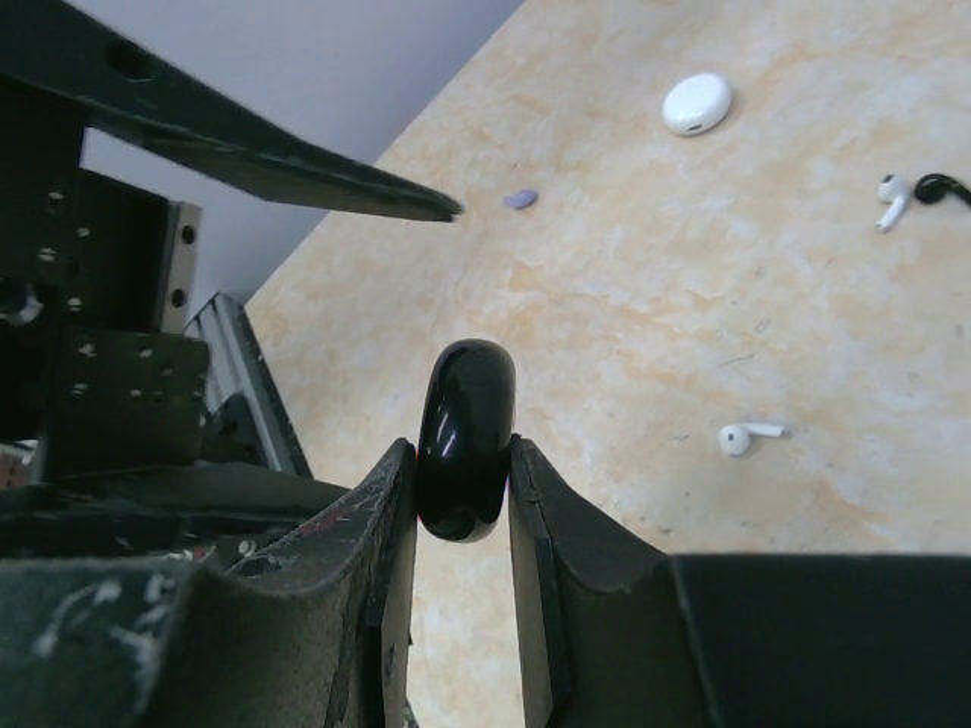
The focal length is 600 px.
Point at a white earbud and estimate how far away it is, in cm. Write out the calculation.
Pixel: (895, 193)
Edges: (892, 228), (894, 175)
Span in the image = √((894 − 892)² + (228 − 175)²) = 53 px
True span ≈ 2.9 cm
Depth = focal length × true span ÷ span in the image = 600 × 2.9 ÷ 53 = 32.8 cm
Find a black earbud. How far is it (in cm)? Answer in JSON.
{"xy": [932, 188], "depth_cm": 31.8}
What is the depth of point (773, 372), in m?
0.330
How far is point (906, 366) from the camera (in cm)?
29.4
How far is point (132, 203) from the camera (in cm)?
17.4
